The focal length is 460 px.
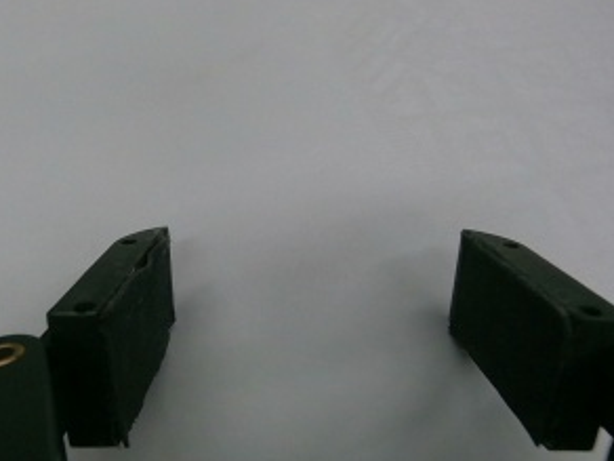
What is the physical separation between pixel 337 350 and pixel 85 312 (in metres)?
0.077

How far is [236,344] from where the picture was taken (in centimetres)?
12.0

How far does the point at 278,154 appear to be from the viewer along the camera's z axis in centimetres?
17.6

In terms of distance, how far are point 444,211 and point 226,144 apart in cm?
8.8

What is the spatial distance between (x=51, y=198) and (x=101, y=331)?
84 mm

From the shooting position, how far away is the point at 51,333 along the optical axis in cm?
6.3

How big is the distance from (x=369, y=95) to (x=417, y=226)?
7.8 cm

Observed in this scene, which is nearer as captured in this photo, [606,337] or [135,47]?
[606,337]

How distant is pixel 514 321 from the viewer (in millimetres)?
88

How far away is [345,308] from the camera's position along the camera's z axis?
136mm

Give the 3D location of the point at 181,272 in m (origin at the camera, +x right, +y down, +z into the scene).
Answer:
(-0.036, 0.012, 0.129)

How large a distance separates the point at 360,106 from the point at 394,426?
0.480 feet

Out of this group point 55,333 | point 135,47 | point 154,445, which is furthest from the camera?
point 135,47

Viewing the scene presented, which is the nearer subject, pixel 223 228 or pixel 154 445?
pixel 154 445

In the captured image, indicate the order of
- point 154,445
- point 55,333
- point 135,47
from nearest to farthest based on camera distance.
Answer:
point 55,333, point 154,445, point 135,47

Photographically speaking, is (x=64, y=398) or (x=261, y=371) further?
(x=261, y=371)

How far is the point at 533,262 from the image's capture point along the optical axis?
0.092 metres

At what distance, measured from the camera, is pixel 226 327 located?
0.121 metres

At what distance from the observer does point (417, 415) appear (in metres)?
0.120

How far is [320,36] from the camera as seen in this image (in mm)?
237

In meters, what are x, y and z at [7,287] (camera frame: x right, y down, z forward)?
(-0.083, 0.016, 0.118)

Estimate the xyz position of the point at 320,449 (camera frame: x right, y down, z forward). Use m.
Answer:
(0.003, 0.051, 0.106)

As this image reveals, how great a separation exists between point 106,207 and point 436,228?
0.380ft
